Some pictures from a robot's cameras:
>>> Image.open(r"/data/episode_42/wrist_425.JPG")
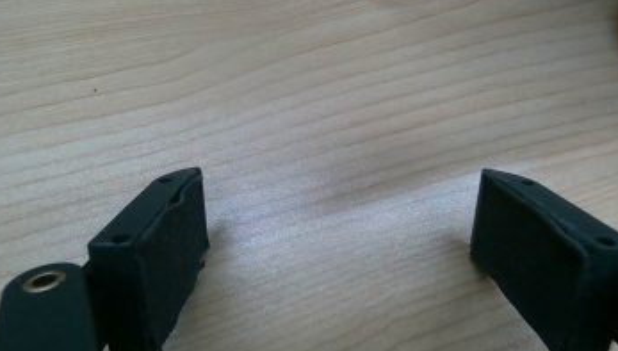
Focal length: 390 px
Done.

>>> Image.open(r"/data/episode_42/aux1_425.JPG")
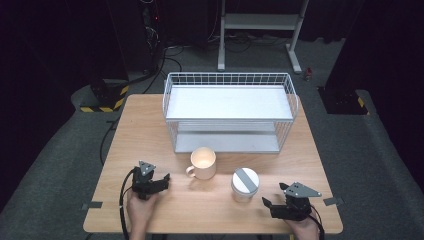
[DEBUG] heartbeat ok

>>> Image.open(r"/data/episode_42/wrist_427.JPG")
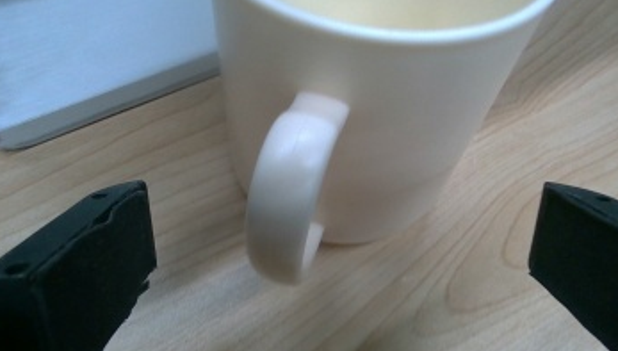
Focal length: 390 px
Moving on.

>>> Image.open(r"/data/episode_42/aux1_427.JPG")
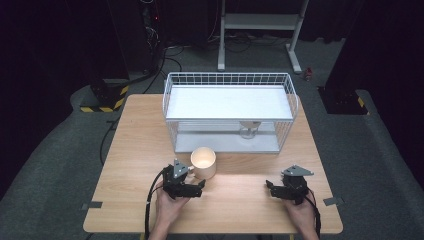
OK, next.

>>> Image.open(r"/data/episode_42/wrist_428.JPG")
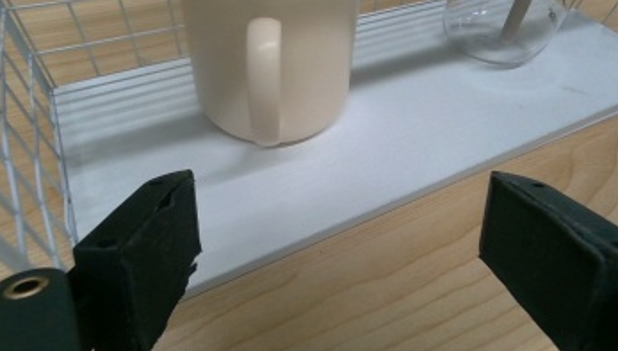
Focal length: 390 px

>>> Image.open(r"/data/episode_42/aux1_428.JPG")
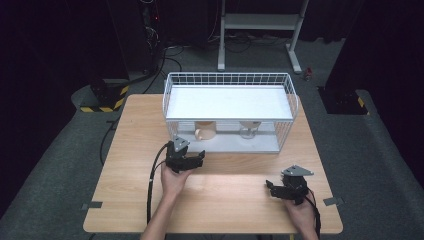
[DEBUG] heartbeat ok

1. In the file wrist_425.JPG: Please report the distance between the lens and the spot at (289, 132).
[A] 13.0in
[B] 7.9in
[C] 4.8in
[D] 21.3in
[C]
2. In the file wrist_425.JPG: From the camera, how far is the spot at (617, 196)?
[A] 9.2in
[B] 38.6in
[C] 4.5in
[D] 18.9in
[C]
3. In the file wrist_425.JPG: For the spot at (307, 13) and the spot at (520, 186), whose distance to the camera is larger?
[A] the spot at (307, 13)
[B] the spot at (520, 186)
[A]
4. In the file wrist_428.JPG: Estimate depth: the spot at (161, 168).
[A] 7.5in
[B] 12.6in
[A]
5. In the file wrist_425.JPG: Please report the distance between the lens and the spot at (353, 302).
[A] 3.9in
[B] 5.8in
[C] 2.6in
[A]
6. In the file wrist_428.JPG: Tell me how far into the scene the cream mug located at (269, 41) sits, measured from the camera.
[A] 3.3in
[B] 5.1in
[B]
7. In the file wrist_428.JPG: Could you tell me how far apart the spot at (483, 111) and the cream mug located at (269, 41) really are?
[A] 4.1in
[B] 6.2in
[B]
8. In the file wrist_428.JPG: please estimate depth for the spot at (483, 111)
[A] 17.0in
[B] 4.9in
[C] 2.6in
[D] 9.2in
[D]
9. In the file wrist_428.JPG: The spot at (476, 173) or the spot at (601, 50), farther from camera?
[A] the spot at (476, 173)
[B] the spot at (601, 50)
[B]
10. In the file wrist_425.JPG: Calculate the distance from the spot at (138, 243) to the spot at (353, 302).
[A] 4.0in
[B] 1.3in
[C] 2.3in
[C]
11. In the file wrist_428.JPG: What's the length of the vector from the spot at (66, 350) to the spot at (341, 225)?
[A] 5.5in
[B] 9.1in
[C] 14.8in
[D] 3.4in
[A]
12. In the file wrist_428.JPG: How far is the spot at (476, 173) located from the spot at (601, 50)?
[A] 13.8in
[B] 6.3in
[B]
